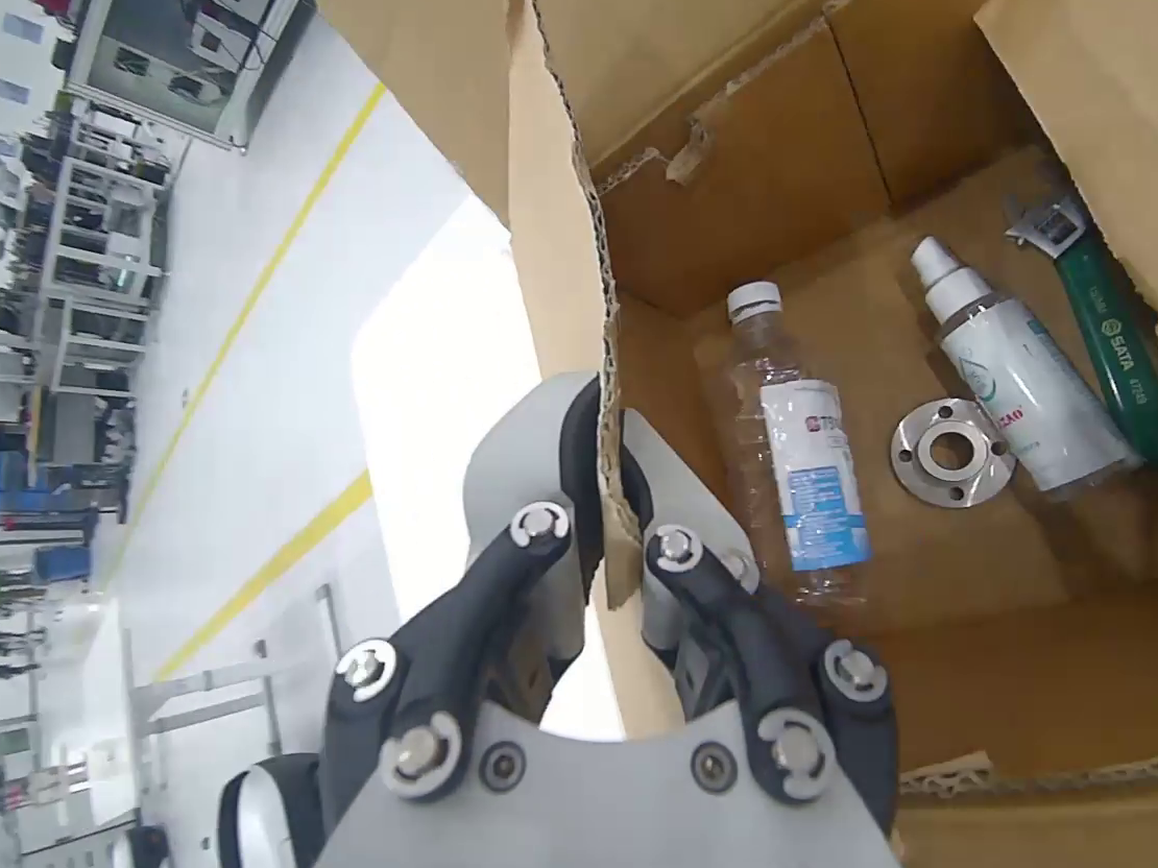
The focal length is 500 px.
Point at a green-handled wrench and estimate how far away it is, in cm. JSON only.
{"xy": [1109, 340], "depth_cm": 21.8}
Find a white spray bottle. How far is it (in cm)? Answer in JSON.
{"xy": [1009, 381], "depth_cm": 22.5}
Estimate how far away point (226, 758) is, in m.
2.24
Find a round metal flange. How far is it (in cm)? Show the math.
Location: (953, 453)
Opposite edges: (915, 408), (979, 503)
Size in the image = sqrt((979 - 915)^2 + (503 - 408)^2) = 115 px
Physical size ≈ 5.7 cm
Depth = focal length * physical size / size in the image = 500 * 5.7 / 115 = 24.8 cm
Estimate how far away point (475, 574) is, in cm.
8.3
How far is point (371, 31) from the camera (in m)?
0.20
